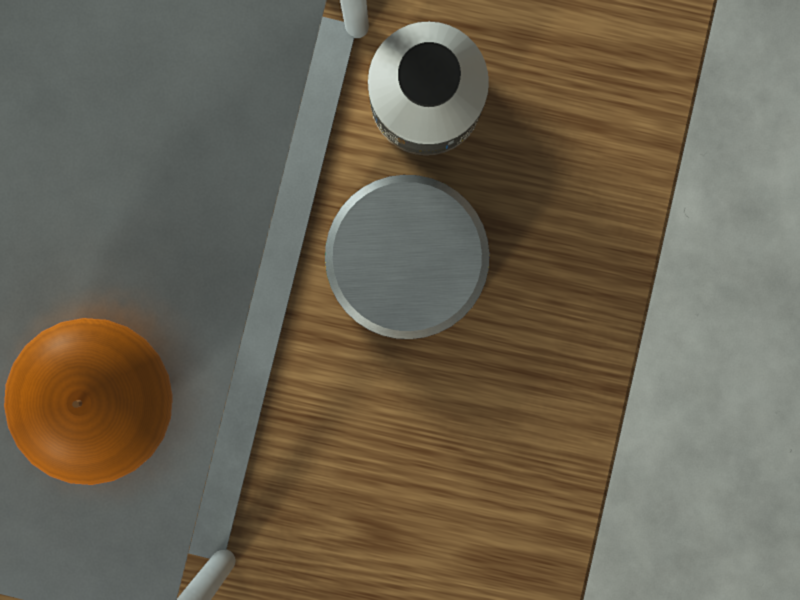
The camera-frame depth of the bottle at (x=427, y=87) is 4.0 feet.
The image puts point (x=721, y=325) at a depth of 7.1 feet.
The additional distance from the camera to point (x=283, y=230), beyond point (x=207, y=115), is 1.0 feet.
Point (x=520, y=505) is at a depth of 4.4 feet.
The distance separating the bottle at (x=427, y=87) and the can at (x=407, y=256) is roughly 0.4 feet.
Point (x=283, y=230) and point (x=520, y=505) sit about 0.6 feet from each other.
